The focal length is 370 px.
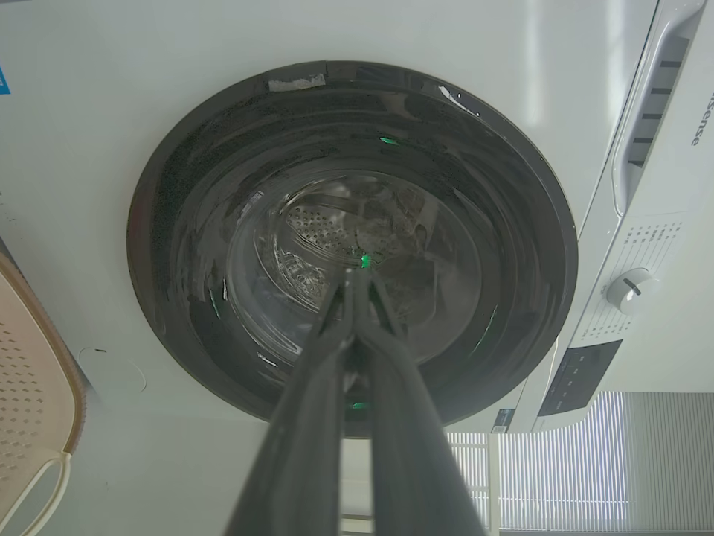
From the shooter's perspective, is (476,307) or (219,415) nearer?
(476,307)

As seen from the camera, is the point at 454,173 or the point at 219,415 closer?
the point at 454,173

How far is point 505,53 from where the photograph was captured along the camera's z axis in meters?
0.305

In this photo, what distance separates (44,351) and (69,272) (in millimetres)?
113

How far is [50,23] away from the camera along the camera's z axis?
12.63 inches

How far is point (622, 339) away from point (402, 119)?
479 millimetres

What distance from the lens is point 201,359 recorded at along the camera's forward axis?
48.0 cm

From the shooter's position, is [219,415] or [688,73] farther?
[219,415]

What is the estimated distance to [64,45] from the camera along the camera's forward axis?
0.330 meters

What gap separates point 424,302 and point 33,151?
1.607 ft

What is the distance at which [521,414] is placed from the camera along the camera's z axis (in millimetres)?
609

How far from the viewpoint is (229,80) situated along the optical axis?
332 mm

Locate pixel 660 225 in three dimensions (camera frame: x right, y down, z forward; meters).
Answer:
(0.362, -0.050, 0.417)

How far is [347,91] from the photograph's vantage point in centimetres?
30.4

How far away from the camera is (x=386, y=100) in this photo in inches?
12.04

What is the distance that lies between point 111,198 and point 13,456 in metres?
0.334

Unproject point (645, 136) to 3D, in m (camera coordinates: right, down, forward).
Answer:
(0.294, -0.134, 0.352)
